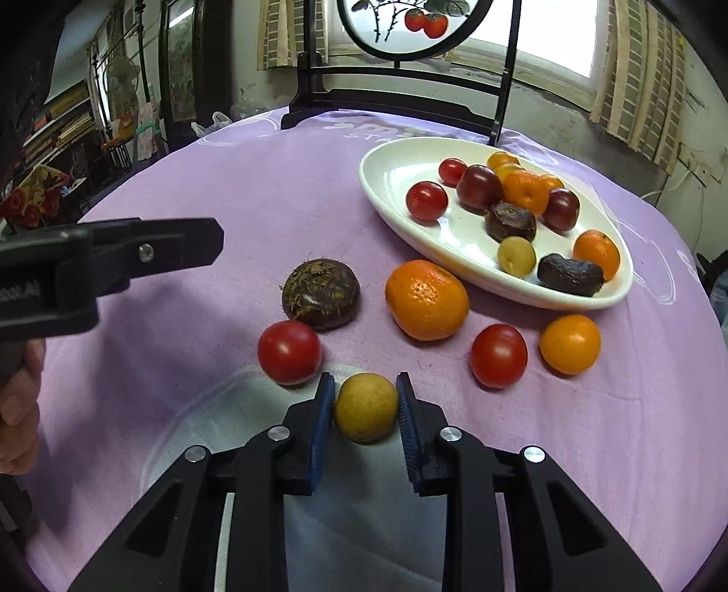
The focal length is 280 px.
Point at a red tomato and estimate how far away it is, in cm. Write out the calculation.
Pixel: (289, 352)
Endpoints: (277, 322), (302, 383)
Apparent size = √((302 - 277)² + (383 - 322)²) = 66 px
Real size ≈ 2.9 cm
Distance = focal length · real size / apparent size = 280 · 2.9 / 66 = 12.3 cm
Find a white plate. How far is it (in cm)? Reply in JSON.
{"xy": [391, 182], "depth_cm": 23.3}
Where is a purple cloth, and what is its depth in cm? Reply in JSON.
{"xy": [228, 182], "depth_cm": 25.7}
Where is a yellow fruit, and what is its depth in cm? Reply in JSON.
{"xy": [366, 408], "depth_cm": 10.2}
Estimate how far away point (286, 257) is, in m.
0.183
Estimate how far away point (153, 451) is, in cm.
9.9
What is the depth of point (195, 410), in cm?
11.7
